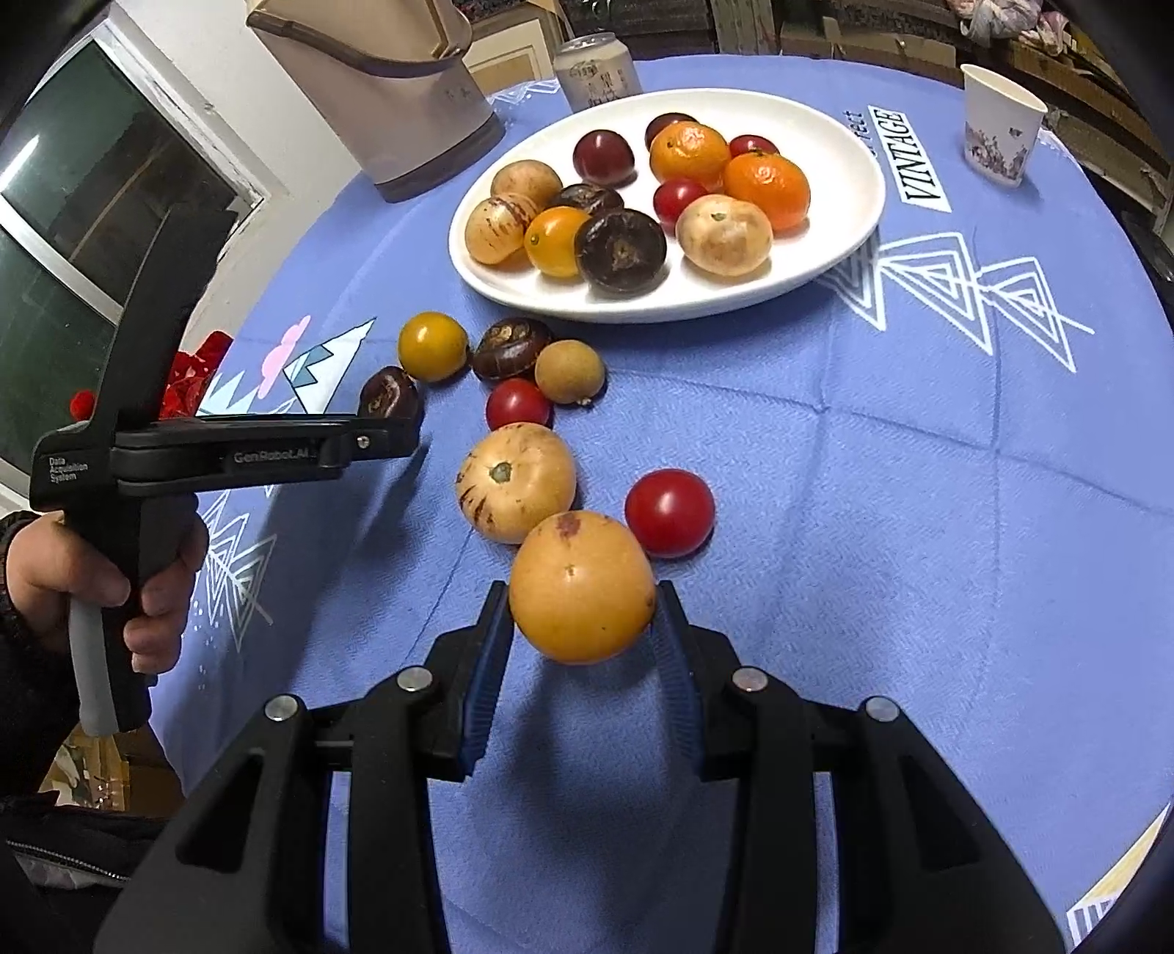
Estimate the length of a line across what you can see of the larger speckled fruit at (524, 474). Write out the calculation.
Actual span ≈ 4.5 cm
Edges: (466, 517), (566, 444)
Apparent span = √((566 - 466)² + (517 - 444)²) = 124 px
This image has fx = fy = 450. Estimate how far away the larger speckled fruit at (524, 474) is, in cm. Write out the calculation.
Distance from the camera = focal length × actual span / apparent span = 450 × 4.5 / 124 = 16.3 cm
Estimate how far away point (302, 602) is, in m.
0.213
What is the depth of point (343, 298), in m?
0.325
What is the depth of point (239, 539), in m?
0.258
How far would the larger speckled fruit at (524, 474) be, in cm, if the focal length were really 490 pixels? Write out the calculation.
Distance from the camera = focal length × actual span / apparent span = 490 × 4.5 / 124 = 17.8 cm
